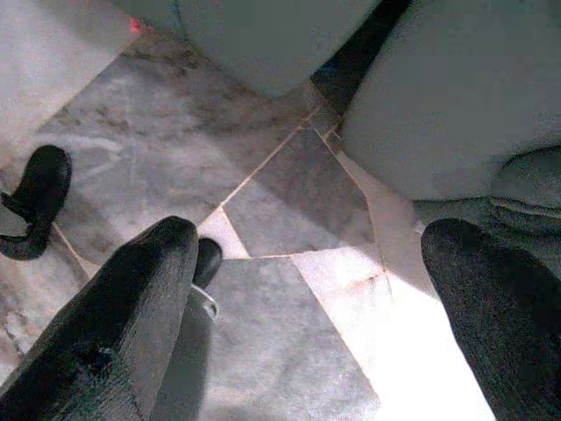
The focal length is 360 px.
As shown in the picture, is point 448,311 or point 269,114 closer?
point 448,311

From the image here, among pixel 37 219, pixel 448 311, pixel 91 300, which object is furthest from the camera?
pixel 37 219

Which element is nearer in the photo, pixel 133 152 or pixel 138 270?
pixel 138 270

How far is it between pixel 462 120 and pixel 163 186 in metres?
0.490

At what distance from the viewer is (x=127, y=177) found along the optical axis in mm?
614

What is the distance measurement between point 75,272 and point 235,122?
37.7 centimetres

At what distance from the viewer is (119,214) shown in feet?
2.009

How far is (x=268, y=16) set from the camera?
303 millimetres

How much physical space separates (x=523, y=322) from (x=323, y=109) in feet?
2.038

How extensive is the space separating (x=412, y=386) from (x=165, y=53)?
75.0 centimetres

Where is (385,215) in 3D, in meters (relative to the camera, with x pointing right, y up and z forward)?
(0.195, -0.013, 0.657)

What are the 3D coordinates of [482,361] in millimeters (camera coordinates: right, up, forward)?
(43, -33, 75)

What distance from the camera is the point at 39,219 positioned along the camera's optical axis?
22.65 inches

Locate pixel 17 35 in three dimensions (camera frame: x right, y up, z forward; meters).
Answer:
(-0.441, 0.290, 0.595)

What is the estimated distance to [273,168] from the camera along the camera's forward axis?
2.095 ft

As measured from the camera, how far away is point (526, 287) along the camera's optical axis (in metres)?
0.065

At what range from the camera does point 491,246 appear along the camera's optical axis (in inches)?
3.10

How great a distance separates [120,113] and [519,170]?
1.931ft

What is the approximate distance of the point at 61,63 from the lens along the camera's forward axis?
23.73 inches

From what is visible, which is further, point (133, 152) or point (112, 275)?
point (133, 152)

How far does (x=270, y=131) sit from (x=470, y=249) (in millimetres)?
580

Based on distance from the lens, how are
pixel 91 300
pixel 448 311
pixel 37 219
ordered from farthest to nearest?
pixel 37 219, pixel 448 311, pixel 91 300

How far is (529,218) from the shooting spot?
0.294 meters
